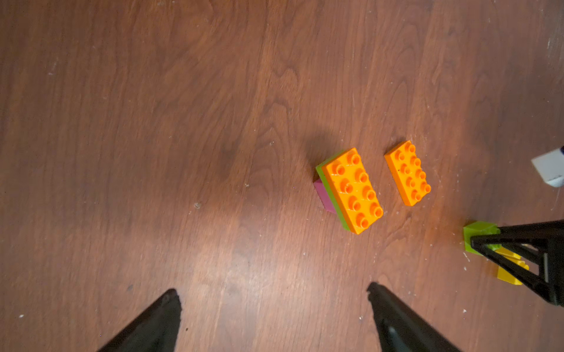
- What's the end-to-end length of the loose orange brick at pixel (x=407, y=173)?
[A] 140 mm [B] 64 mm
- [B]
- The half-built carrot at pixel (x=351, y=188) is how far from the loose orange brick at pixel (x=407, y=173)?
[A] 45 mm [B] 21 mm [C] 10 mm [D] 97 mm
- [D]
